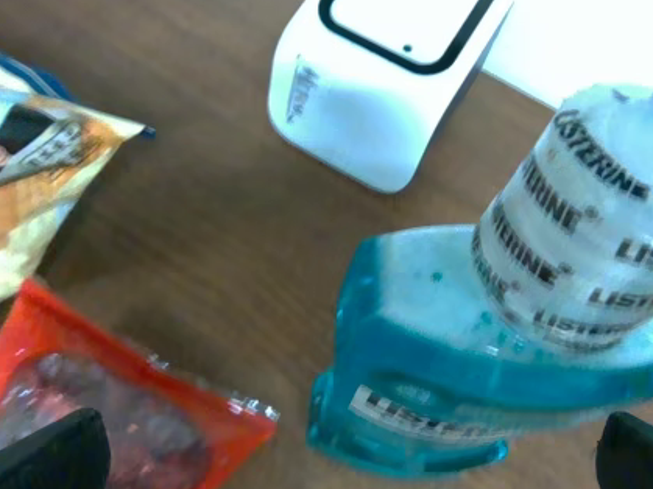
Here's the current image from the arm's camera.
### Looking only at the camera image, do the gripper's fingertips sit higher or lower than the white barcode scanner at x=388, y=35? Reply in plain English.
In the camera image, the gripper's fingertips appear lower than the white barcode scanner at x=388, y=35.

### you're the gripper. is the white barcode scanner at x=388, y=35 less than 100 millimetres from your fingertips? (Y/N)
N.

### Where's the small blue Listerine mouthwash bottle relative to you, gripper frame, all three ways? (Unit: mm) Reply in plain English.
30 millimetres right, 16 millimetres up and 10 millimetres forward, relative to the hand.

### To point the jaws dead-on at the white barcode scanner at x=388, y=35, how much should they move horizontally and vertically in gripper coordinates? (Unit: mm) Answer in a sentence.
To center the white barcode scanner at x=388, y=35 on the tool axis, the gripper moves 17 millimetres right and 65 millimetres up.

